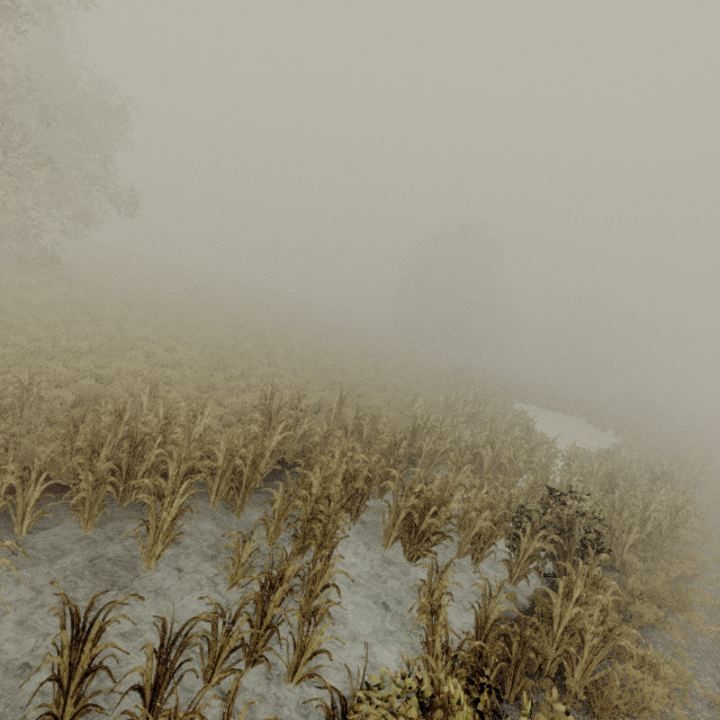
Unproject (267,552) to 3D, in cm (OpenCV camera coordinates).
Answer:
(-172, 357, 667)

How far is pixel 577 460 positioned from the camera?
50.0 feet

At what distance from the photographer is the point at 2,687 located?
3.81 metres

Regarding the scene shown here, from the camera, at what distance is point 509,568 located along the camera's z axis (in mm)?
7867

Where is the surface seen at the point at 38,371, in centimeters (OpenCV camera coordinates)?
(-809, 30, 907)

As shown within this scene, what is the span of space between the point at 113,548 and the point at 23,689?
197 centimetres

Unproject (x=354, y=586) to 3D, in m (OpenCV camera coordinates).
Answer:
(-0.09, 4.15, 6.59)

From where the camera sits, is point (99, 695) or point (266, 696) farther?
point (266, 696)

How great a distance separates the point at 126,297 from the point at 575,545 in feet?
79.6

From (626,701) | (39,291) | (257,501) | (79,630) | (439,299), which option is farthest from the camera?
(439,299)

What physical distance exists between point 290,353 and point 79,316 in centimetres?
1007

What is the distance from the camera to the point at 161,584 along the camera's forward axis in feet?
17.9

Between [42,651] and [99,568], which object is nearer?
[42,651]

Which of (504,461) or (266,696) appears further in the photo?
(504,461)

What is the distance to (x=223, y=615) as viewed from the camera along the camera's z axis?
12.5 feet

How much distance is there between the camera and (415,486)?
26.6ft

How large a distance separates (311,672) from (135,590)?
9.18ft

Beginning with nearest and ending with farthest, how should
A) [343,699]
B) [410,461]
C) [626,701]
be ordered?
[343,699] → [626,701] → [410,461]

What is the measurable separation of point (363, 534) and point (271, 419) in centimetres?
343

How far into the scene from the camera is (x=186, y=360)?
544 inches
